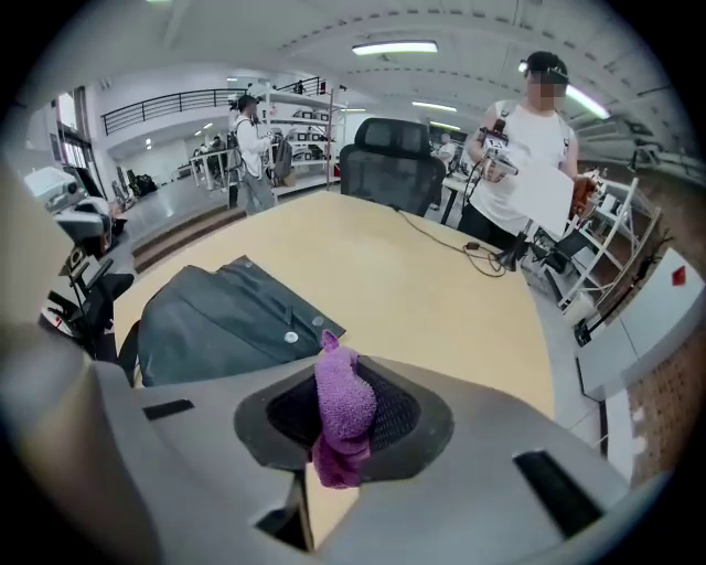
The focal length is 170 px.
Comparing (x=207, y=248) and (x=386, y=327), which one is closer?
(x=386, y=327)

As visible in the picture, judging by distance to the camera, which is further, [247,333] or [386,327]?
[386,327]

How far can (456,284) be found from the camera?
1.246ft

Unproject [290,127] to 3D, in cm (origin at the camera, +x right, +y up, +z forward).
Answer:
(-105.2, 270.0, 228.4)

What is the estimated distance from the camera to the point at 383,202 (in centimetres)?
77.7

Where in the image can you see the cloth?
(344,415)

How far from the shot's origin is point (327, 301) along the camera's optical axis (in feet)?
1.03

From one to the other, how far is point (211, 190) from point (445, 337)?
4.43 metres

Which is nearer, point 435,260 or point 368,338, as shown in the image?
point 368,338

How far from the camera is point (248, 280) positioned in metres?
0.31

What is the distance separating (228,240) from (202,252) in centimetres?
8.9

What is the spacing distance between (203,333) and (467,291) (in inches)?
20.36

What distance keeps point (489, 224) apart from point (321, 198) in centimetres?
81.3

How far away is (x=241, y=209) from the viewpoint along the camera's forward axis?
2.22 m

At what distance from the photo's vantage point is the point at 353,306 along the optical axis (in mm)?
311

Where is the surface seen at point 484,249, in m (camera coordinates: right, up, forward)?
(0.512, 0.108, 0.527)

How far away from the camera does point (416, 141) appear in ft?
1.88

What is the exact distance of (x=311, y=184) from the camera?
10.331ft
